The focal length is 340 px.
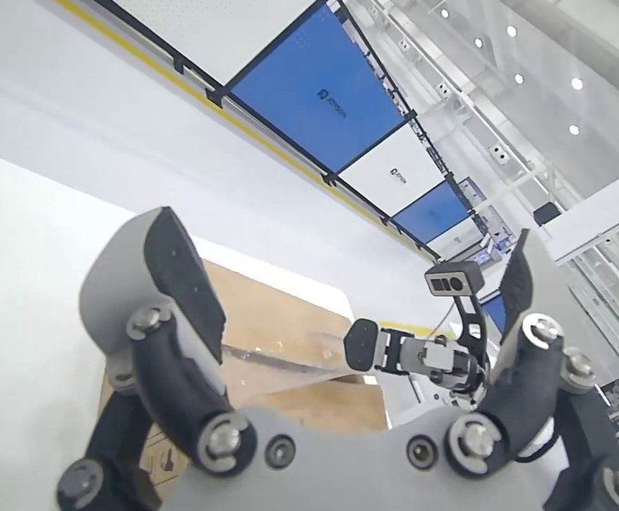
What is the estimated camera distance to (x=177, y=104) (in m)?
2.032

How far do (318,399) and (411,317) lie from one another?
3025 millimetres

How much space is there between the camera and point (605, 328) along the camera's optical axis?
5752 mm

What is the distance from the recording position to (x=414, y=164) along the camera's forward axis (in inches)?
140.53

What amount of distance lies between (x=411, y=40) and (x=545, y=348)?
754.5 centimetres

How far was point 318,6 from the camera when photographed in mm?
2048

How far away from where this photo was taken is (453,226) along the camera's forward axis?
4.924m

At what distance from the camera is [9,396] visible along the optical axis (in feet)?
1.151

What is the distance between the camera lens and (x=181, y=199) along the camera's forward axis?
1.638m

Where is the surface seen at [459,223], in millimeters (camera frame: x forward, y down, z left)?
(4894, -469, -2284)

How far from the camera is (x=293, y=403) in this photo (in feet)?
1.330

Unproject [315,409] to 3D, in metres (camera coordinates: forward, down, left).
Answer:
(0.427, 0.185, -0.008)

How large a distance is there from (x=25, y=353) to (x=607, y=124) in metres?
7.133

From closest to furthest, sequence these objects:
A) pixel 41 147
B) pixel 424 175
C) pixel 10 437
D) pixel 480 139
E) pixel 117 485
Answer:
1. pixel 117 485
2. pixel 10 437
3. pixel 41 147
4. pixel 424 175
5. pixel 480 139

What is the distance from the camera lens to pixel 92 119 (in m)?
1.460

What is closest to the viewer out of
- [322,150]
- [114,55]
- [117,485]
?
[117,485]

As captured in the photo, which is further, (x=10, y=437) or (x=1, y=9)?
(x=1, y=9)

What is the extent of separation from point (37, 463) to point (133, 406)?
0.366 meters

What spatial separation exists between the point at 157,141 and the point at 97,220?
139.8 centimetres

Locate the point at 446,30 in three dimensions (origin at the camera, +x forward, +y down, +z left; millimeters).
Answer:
(6067, -4573, -2756)

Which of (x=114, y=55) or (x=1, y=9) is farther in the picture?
(x=114, y=55)

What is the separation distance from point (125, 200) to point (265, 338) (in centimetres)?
122.4
